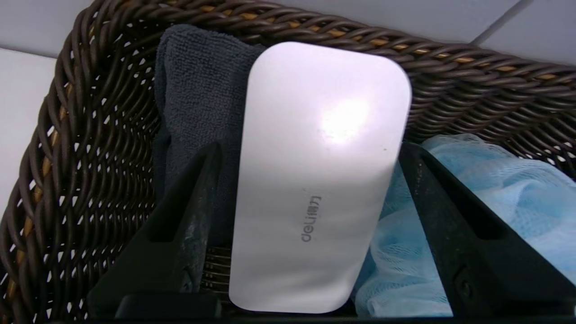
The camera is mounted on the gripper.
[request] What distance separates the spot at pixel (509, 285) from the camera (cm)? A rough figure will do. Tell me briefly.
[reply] Relative to the camera, the spot at pixel (509, 285) sits at a depth of 6 cm.
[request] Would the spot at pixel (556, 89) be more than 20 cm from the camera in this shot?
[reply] No
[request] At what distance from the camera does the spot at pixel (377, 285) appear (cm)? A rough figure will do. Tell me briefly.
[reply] Looking through the camera, the spot at pixel (377, 285) is about 14 cm away.
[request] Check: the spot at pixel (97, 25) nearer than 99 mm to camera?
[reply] No
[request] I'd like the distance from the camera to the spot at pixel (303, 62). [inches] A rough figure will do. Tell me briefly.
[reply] From the viewpoint of this photo, the spot at pixel (303, 62) is 4 in away.
